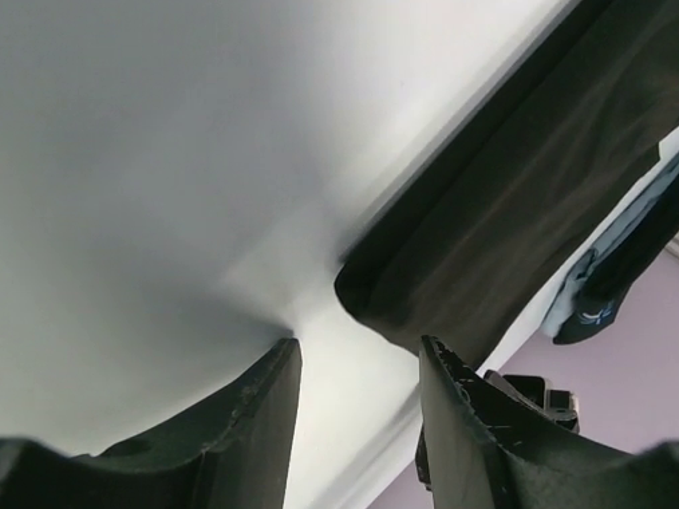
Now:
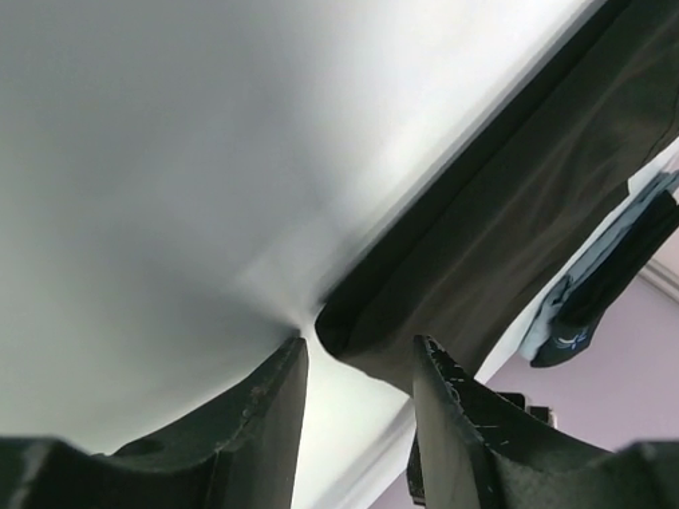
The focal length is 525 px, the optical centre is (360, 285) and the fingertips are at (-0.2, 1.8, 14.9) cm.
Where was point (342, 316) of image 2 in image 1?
[361, 277]
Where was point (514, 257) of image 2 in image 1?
[540, 220]
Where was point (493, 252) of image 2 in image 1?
[518, 211]
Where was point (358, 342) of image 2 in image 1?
[378, 303]
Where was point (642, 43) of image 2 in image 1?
out of view
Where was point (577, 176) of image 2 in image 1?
[608, 134]
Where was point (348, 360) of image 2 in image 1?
[368, 322]
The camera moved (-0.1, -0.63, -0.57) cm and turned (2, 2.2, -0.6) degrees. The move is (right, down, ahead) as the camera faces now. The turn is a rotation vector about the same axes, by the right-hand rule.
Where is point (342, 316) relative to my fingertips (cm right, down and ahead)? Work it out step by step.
Match in image 1: (361, 277)
Lens distortion: small
Corrected for the turn = (361, 277) rotated by (-2, -2.2, 0.6) degrees = (341, 295)
Disparity in y = 295 − 316 = -21 px
Pixels from centre = 295 − 285 = 10 px
Depth = (focal length × move down − pixels from centre × move ahead) ÷ disparity = (525 × (-0.63) − 10 × (-0.57)) ÷ (-21) = (-330.75 − (-5.7)) ÷ (-21) = -325.05 ÷ (-21) = 15.5 cm
Right of the camera = (x − centre x) × depth ÷ focal length = (342 − 360) × 15.5 ÷ 525 = -0.5 cm
Down from the camera = (y − centre y) × depth ÷ focal length = (316 − 285) × 15.5 ÷ 525 = 0.9 cm
Offset = (right, down, depth) − fingertips = (-0.5, 0.9, 15.5) − (-0.2, 1.8, 14.9) = (-0.3, -0.9, 0.6) cm
Between the fingers? maybe
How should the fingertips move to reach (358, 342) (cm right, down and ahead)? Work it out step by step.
Match in image 1: (378, 303)
Lens distortion: small
Corrected for the turn = (378, 303) rotated by (-2, -2.2, 0.6) degrees = (358, 321)
Disparity in y = 321 − 342 = -21 px
Pixels from centre = 321 − 285 = 36 px
Depth = (focal length × move down − pixels from centre × move ahead) ÷ disparity = (525 × (-0.63) − 36 × (-0.57)) ÷ (-21) = (-330.75 − (-20.52)) ÷ (-21) = -310.23 ÷ (-21) = 14.8 cm
Right of the camera = (x − centre x) × depth ÷ focal length = (358 − 360) × 14.8 ÷ 525 = -0.1 cm
Down from the camera = (y − centre y) × depth ÷ focal length = (342 − 285) × 14.8 ÷ 525 = 1.6 cm
Offset = (right, down, depth) − fingertips = (-0.1, 1.6, 14.8) − (-0.2, 1.8, 14.9) = (0.1, -0.2, -0.1) cm
Between the fingers? yes
